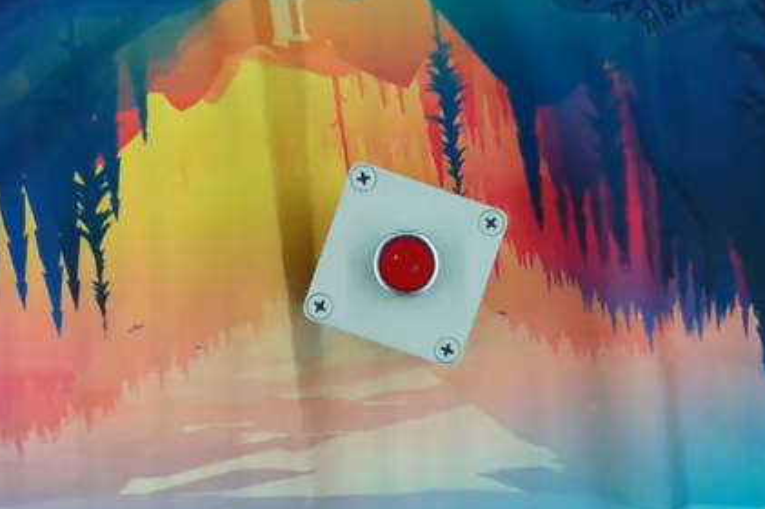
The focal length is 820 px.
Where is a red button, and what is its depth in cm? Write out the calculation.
Position in the image: (407, 264)
Opposite edges: (377, 262), (437, 262)
Size in the image = 437 - 377 = 60 px
Actual size ≈ 2.6 cm
Distance from the camera = focal length * actual size / size in the image = 820 * 2.6 / 60 = 35.5 cm
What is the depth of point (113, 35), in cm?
43.4
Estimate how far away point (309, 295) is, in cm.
36.3
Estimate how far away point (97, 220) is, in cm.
43.7
